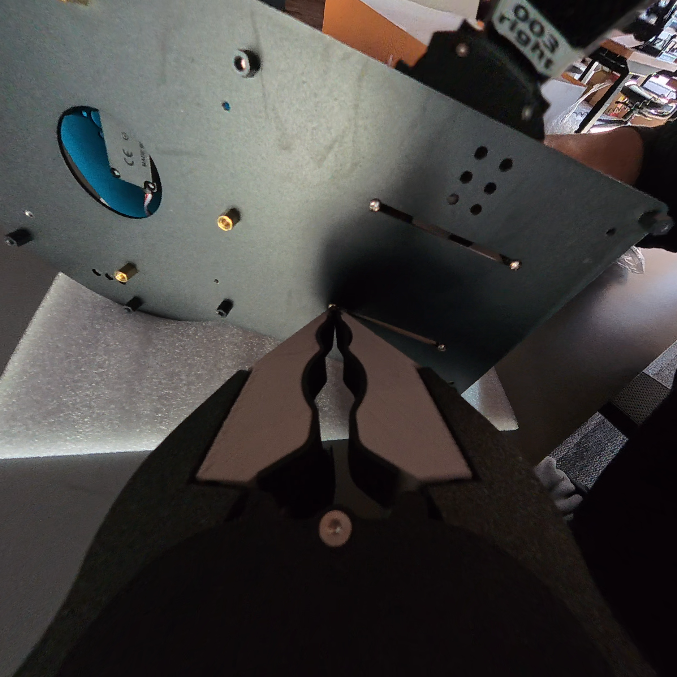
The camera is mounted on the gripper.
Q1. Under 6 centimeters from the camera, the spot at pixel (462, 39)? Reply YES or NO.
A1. NO

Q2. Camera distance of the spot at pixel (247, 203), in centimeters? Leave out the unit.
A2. 12.2

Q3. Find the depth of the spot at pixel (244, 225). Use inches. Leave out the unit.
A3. 5.1

